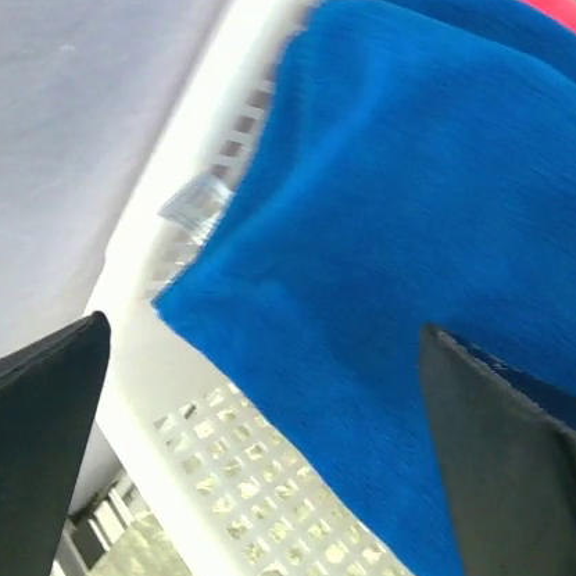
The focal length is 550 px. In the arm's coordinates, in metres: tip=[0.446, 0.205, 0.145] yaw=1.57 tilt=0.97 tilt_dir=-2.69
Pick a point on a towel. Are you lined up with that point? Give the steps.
Towel: pixel (462, 193)
Spot straight below the gripper: (327, 316)
Error right in the picture ~ 0.045 m
Error up in the picture ~ 0.038 m
Picture right, in the arm's axes = (cos(yaw), sin(yaw)) = (cos(1.57), sin(1.57)) = (0.001, 1.000)
Picture up, in the arm's axes = (-sin(yaw), cos(yaw)) = (-1.000, 0.001)
Move = error right * picture right + error up * picture up = 0.045 * (0.001, 1.000) + 0.038 * (-1.000, 0.001) = (-0.038, 0.045) m
New position = tip + move = (0.446, 0.205) + (-0.038, 0.045) = (0.408, 0.250) m
Distance to move = sqrt((-0.038)**2 + 0.045**2) = 0.059 m
Lined up (within 0.02 m)? 0.059 >= 0.02, so no
